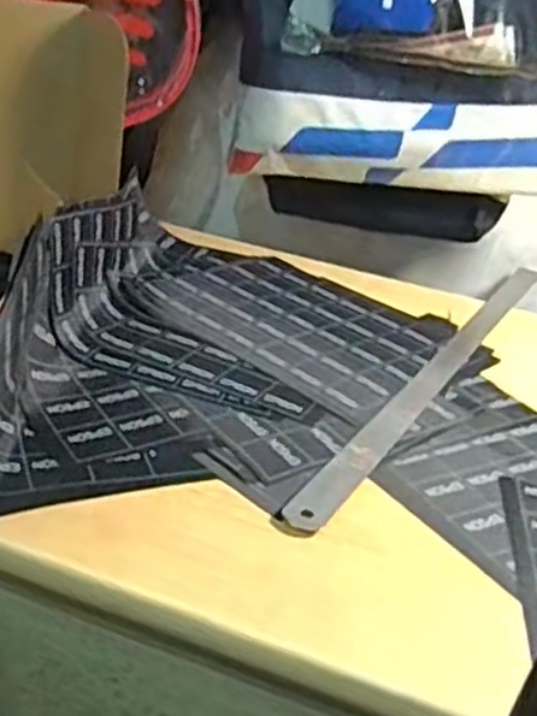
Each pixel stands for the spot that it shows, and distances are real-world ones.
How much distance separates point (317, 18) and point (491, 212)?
0.915 feet

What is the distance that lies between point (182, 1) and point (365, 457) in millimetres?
507

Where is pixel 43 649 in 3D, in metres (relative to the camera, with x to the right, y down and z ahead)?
(-0.147, 0.191, 0.566)

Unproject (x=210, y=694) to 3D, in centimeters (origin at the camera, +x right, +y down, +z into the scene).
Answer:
(-3.7, 21.3, 54.9)

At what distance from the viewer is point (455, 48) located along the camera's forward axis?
0.829 m

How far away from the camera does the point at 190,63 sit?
87.9cm

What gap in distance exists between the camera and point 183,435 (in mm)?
620

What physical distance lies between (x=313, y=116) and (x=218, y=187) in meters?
0.212

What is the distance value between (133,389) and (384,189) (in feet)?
1.364

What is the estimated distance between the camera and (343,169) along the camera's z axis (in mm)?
924

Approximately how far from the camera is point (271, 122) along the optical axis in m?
0.910

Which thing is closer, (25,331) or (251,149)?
(25,331)

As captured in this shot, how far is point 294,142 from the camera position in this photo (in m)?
0.913

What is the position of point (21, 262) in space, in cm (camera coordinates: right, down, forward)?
(-16.9, -6.5, 58.9)

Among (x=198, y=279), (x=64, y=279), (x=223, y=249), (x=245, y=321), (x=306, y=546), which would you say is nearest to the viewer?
(x=306, y=546)

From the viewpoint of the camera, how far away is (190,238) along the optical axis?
0.989m

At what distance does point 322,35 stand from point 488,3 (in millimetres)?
159

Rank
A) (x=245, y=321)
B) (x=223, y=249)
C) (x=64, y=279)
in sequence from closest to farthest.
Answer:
(x=64, y=279) < (x=245, y=321) < (x=223, y=249)

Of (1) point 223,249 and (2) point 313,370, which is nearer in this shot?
(2) point 313,370

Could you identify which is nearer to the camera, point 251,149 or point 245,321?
point 245,321

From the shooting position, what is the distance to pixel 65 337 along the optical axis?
2.288ft

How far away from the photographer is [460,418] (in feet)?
2.282

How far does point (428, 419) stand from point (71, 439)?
0.904ft
